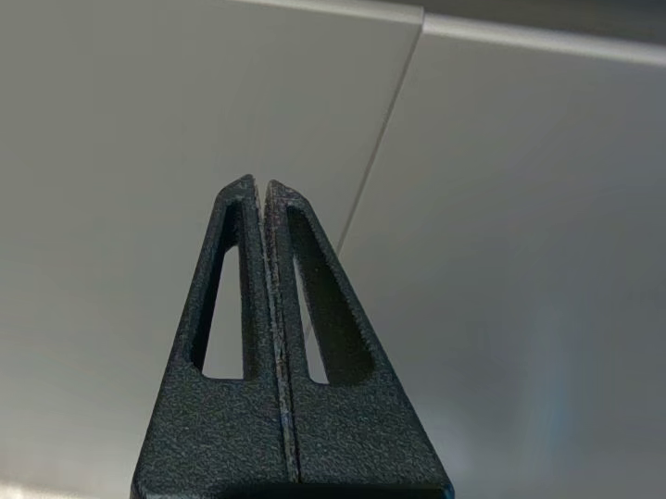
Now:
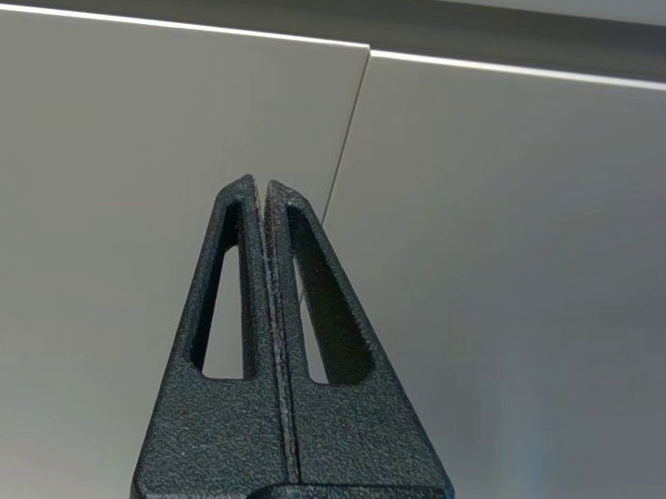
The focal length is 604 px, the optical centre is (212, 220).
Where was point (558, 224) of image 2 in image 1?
[612, 207]
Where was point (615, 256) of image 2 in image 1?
out of view
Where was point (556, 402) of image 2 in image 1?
[588, 372]
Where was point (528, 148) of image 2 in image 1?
[589, 130]
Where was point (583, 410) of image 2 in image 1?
[615, 380]
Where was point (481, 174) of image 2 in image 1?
[533, 155]
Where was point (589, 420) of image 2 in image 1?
[621, 390]
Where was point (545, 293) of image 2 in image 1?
[589, 273]
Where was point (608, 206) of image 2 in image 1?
out of view
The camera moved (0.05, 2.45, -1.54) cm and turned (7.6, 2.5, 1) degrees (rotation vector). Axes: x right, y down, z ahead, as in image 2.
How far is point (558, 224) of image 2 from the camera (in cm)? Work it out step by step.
Match in image 1: (612, 207)
Lens distortion: small
Without the rotation = (612, 207) rotated by (-7.6, -2.5, -1) degrees = (577, 280)
Shift in y = 280 - 224 = 56 px
Pixels from centre = 280 - 220 = 60 px
Depth = (focal length × move down - pixels from centre × move ahead) / shift = (604 × 2.45 - 60 × (-1.54)) / 56 = (1479.8 - (-92.4)) / 56 = 1572.2 / 56 = 28.1 cm
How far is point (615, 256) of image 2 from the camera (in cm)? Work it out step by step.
Match in image 1: out of view, so can't triangulate
Depth ≈ 29.8 cm
